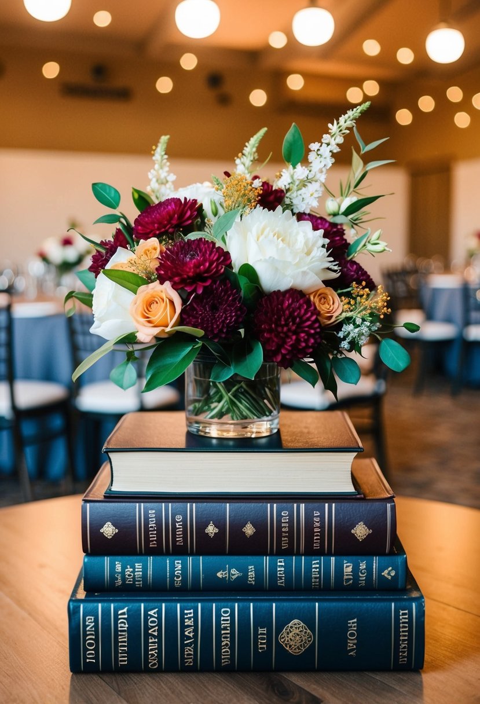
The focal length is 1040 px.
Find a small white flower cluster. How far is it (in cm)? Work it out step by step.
Pixel: (319, 166)
Endpoints: (288, 205), (364, 103)
Span in the image = sqrt((364 - 288)^2 + (205 - 103)^2) = 127 px
Real span: about 10.1 cm
Distance = focal length * real span / span in the image = 1040 * 10.1 / 127 = 82.7 cm
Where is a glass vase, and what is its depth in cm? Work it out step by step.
Pixel: (231, 401)
Endpoints: (185, 398), (279, 406)
Span in the image = sqrt((279 - 185)^2 + (406 - 398)^2) = 94 px
Real span: about 7.5 cm
Distance = focal length * real span / span in the image = 1040 * 7.5 / 94 = 83.0 cm
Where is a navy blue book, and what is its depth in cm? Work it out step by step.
Pixel: (245, 630)
Endpoints: (71, 630), (423, 630)
Span in the image = 423 - 71 = 352 px
Real span: about 25.6 cm
Distance = focal length * real span / span in the image = 1040 * 25.6 / 352 = 75.6 cm
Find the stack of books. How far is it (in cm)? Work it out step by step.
Pixel: (242, 554)
Endpoints: (85, 546), (406, 563)
Span in the image = sqrt((406 - 85)^2 + (563 - 546)^2) = 321 px
Real span: about 23.8 cm
Distance = focal length * real span / span in the image = 1040 * 23.8 / 321 = 77.1 cm
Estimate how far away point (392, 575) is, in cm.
77.3
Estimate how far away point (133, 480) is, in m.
0.78
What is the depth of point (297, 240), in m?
0.77
